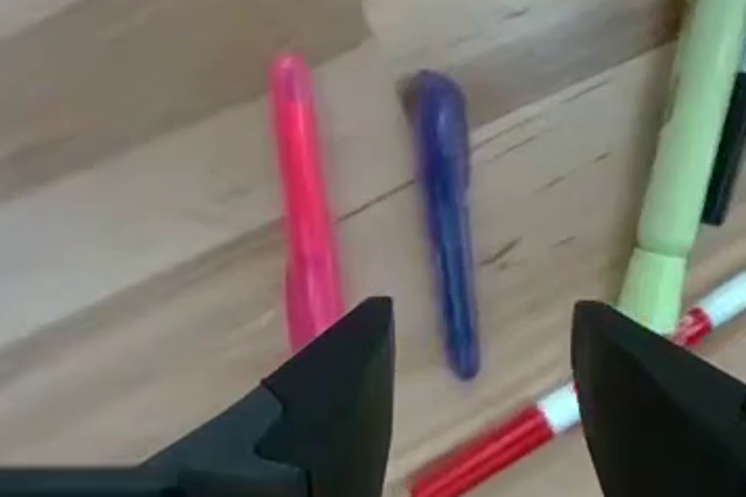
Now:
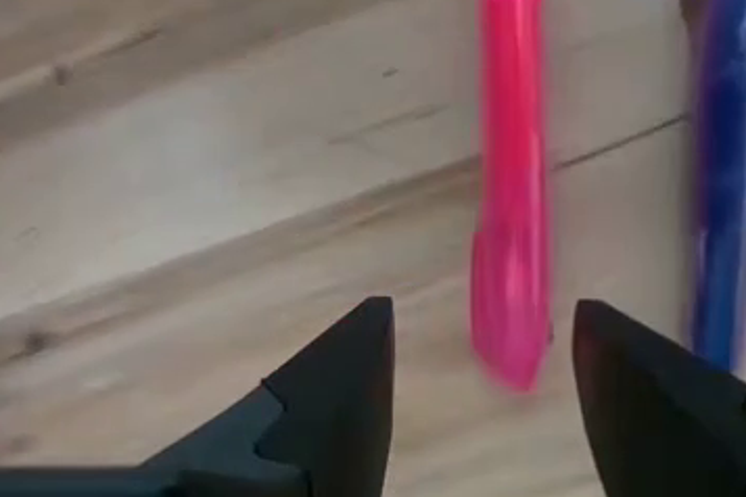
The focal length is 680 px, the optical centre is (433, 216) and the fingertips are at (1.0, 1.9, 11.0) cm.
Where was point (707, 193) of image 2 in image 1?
[437, 229]
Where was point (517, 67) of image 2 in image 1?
[302, 155]
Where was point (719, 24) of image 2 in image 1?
[428, 118]
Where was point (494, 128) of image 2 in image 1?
[292, 195]
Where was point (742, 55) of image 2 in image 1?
[445, 137]
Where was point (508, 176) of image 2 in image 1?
[306, 228]
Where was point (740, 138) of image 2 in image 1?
[453, 190]
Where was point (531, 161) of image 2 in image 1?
[320, 216]
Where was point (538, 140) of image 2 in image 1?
[322, 203]
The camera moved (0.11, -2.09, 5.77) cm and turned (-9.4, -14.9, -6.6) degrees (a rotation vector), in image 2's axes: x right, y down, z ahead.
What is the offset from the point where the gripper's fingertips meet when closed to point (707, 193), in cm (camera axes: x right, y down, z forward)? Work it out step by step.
In image 1: (437, 229)
Lens distortion: small
With the camera's turn undone = (437, 229) rotated by (9.4, 14.9, 6.6) degrees = (624, 126)
Shift in x = 624 - 707 = -83 px
Pixels from centre = 624 - 433 = 191 px
Depth = (focal length * move right - pixels from centre * move ahead) / shift = (680 * 0.11 - 191 * 5.77) / (-83) = (74.8 - 1102.07) / (-83) = -1027.27 / (-83) = 12.4 cm
Right of the camera = (x - centre x) * depth / focal length = (707 - 433) * 12.4 / 680 = 5.0 cm
Down from the camera = (y - centre y) * depth / focal length = (193 - 216) * 12.4 / 680 = -0.4 cm
Offset = (right, down, depth) - fingertips = (5.0, -0.4, 12.4) - (1.0, 1.9, 11.0) = (4.0, -2.3, 1.4) cm
Is that point where the fingertips would close? no
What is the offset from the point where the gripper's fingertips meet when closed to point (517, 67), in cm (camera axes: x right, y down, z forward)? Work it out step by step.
In image 1: (302, 155)
Lens distortion: small
With the camera's turn undone = (302, 155) rotated by (9.4, 14.9, 6.6) degrees = (494, 36)
Shift in y = 36 - 67 = -31 px
Pixels from centre = 36 - 216 = -180 px
Depth = (focal length * move down - pixels from centre * move ahead) / shift = (680 * (-2.09) - (-180) * 5.77) / (-31) = (-1421.2 - (-1038.6)) / (-31) = -382.6 / (-31) = 12.3 cm
Right of the camera = (x - centre x) * depth / focal length = (517 - 433) * 12.3 / 680 = 1.5 cm
Down from the camera = (y - centre y) * depth / focal length = (67 - 216) * 12.3 / 680 = -2.7 cm
Offset = (right, down, depth) - fingertips = (1.5, -2.7, 12.3) - (1.0, 1.9, 11.0) = (0.5, -4.6, 1.3) cm
Is that point where the fingertips would close? no
